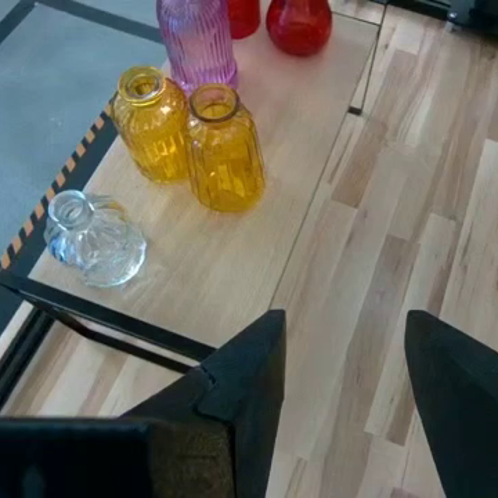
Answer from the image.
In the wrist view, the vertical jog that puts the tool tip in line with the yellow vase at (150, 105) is 0.045 metres up.
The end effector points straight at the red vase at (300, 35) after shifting 0.022 metres left and 0.108 metres up.
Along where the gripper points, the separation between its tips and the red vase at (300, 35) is 0.404 metres.
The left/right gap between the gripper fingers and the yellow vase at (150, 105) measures 0.131 metres left.
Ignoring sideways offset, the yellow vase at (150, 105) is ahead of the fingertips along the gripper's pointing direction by 0.252 metres.
